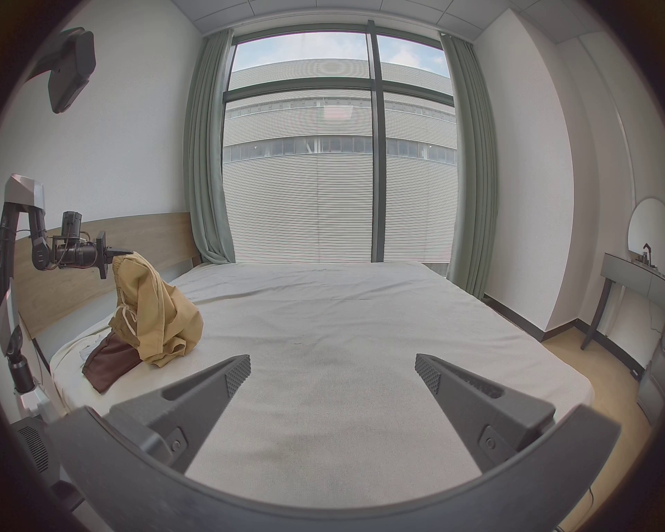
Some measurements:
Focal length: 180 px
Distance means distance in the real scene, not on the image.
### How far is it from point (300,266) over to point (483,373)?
The direct distance between point (300,266) and point (483,373) works out to 1.292 meters.

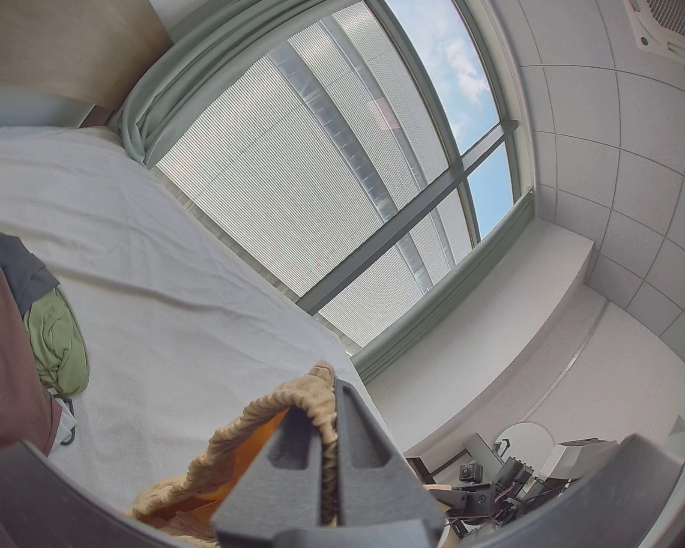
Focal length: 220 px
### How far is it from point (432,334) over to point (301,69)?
The direct distance between point (432,334) and point (301,69) works out to 2.360 meters.

